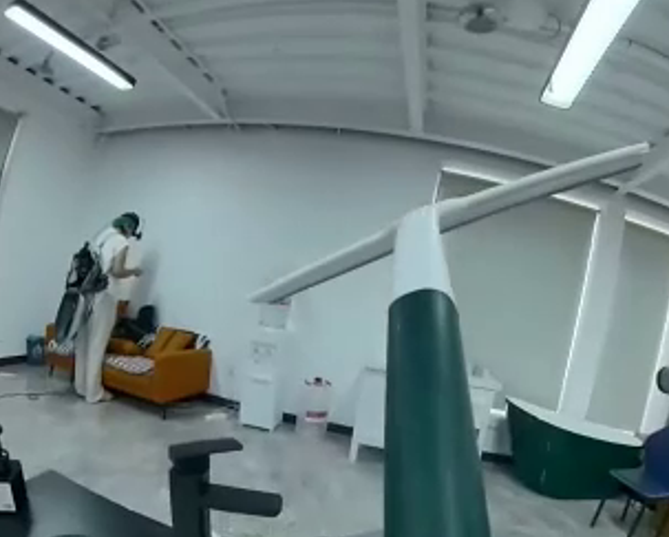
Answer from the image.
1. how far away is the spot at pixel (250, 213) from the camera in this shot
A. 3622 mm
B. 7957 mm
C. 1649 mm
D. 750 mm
A. 3622 mm
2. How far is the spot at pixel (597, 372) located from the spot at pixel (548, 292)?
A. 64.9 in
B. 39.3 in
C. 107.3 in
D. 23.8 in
B. 39.3 in
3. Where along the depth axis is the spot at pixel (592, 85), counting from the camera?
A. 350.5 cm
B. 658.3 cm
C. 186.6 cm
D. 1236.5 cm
C. 186.6 cm
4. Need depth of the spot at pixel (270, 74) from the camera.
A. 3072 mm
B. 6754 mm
A. 3072 mm
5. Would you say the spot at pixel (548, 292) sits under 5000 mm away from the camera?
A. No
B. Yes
B. Yes
